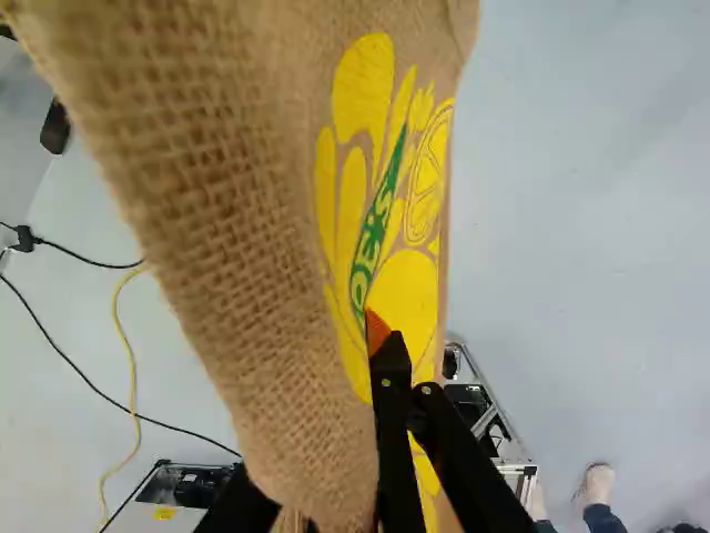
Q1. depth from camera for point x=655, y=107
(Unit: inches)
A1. 30.0 inches

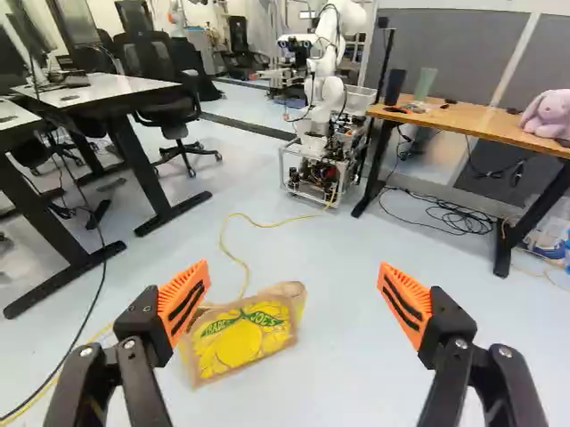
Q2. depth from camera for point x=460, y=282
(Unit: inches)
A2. 44.7 inches

